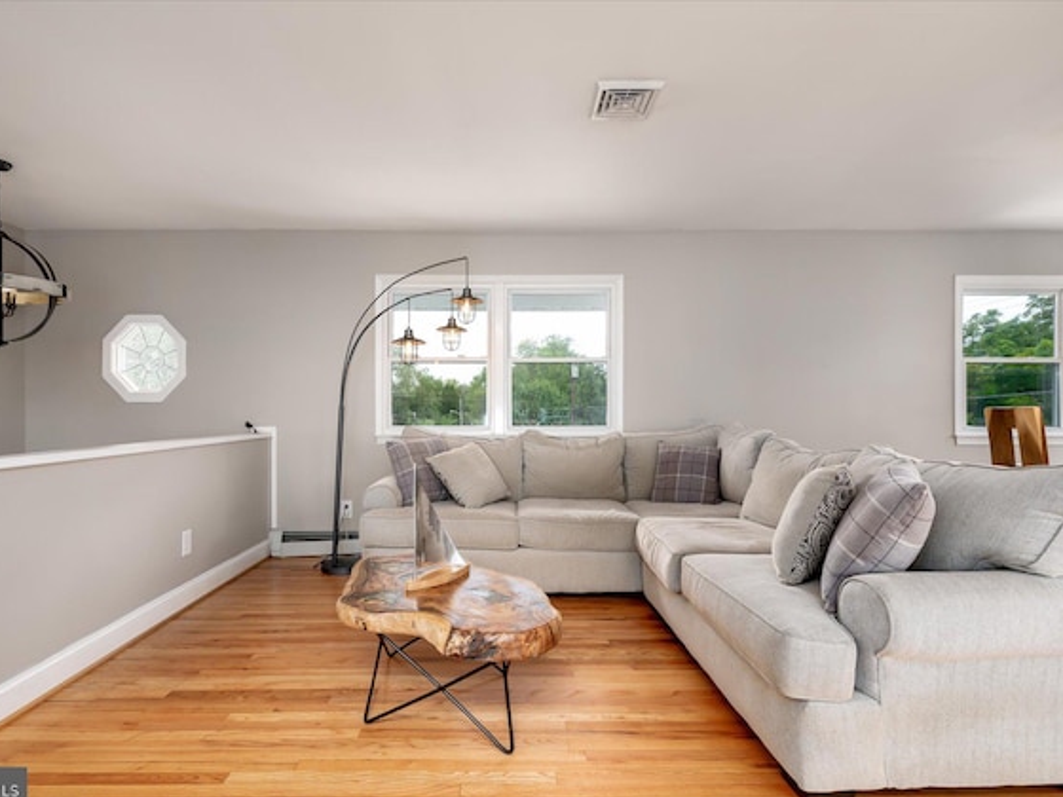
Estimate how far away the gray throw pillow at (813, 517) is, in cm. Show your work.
Edges: (841, 463), (785, 585)
Real size ≈ 43.8 cm
Apparent size = √((841 - 785)² + (585 - 463)²) = 134 px
Focal length ≈ 600 px
Distance from the camera = focal length × real size / apparent size = 600 × 43.8 / 134 = 196.1 cm
